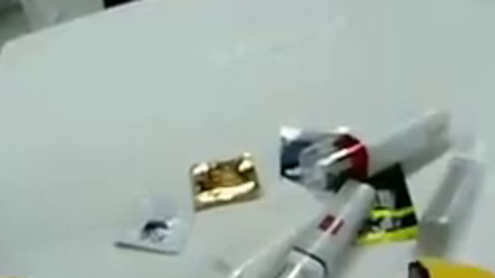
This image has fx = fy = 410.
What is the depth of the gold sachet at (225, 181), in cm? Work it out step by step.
True size ≈ 6.6 cm
Edge pixels: (191, 189), (257, 174)
Size in the image = √((257 - 191)² + (189 - 174)²) = 68 px
Depth = focal length · true size / size in the image = 410 · 6.6 / 68 = 39.8 cm
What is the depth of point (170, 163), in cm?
43.5
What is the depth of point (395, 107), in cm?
44.3
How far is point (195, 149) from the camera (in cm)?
44.9
